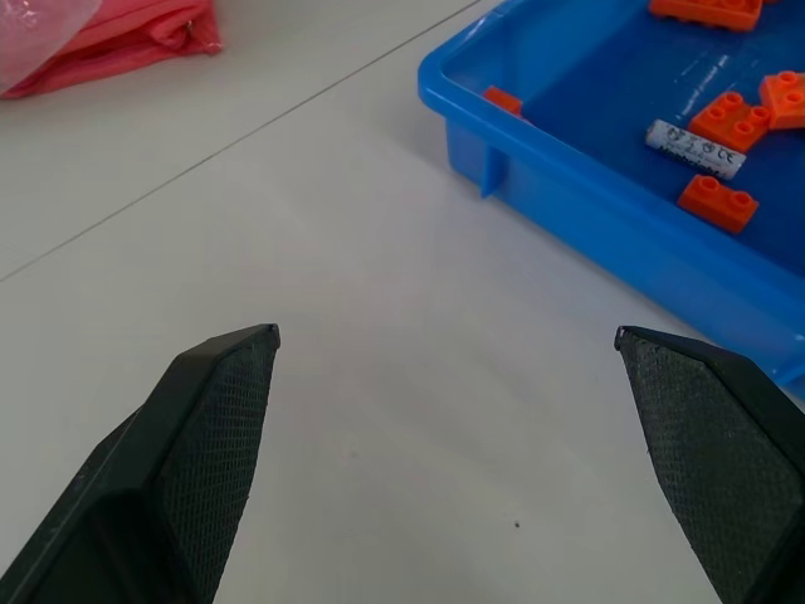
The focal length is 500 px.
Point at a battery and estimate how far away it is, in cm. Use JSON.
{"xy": [708, 156], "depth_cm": 23.7}
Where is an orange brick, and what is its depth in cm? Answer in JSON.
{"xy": [713, 201], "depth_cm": 22.5}
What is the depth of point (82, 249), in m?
0.251
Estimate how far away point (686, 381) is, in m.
0.079
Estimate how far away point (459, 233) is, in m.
0.239
